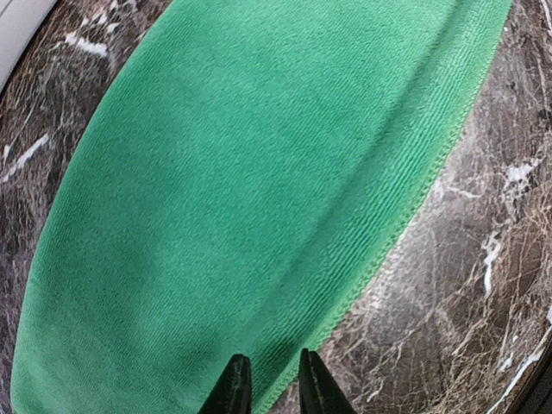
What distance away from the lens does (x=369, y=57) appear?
10.6 cm

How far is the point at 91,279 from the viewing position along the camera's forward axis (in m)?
0.120

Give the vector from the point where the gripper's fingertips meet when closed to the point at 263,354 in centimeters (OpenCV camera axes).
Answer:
(-0.5, 0.6, 1.8)

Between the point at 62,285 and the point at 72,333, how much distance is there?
1.08 inches

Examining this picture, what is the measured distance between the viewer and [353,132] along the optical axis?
109 mm

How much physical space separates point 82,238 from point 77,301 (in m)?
0.034

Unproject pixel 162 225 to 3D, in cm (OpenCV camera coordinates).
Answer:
(-4.3, 0.7, 11.6)

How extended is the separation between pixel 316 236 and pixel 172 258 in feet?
0.192

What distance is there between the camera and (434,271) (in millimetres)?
117

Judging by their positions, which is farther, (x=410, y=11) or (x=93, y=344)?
(x=93, y=344)

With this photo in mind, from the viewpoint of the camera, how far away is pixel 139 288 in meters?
0.119

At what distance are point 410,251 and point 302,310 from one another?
5.3 cm

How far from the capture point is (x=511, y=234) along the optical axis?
0.112 meters

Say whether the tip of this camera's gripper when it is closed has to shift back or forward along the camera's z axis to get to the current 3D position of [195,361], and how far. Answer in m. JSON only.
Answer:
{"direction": "forward", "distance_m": 0.026}

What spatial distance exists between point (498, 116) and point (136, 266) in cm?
18.3

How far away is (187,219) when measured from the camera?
0.115m

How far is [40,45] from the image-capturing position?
0.123 meters

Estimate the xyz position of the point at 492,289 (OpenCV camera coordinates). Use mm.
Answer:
(112, 41, 115)

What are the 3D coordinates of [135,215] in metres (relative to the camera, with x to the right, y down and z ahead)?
(-0.056, 0.003, 0.116)

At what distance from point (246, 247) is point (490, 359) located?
14.8 centimetres

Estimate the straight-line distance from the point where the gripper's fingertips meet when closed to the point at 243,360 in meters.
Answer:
0.014

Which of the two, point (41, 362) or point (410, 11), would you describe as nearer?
point (410, 11)

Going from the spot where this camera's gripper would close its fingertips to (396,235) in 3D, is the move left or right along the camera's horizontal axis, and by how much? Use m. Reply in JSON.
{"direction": "right", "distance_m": 0.047}

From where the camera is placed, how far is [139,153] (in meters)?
0.114
